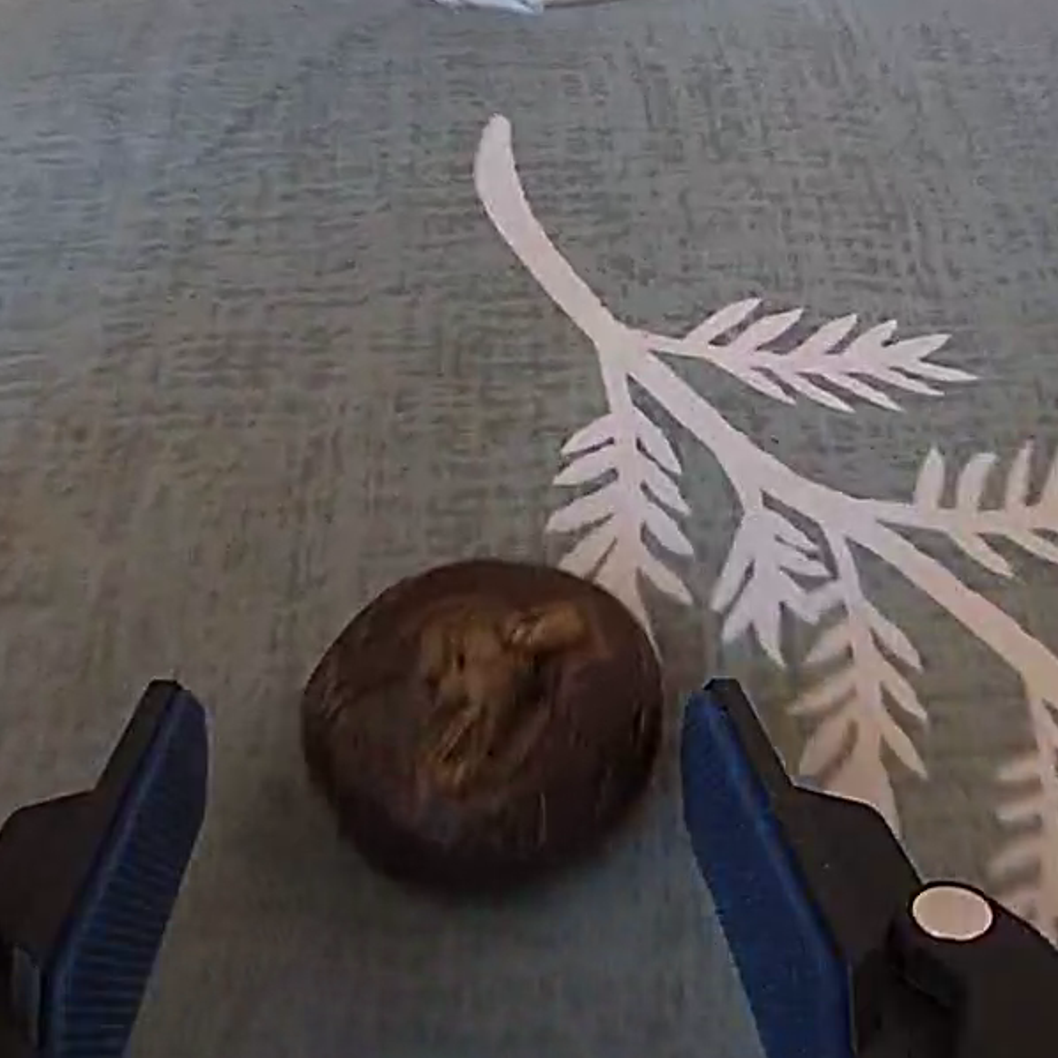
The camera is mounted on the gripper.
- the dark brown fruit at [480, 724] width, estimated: 4.1 cm
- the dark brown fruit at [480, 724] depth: 11.3 cm
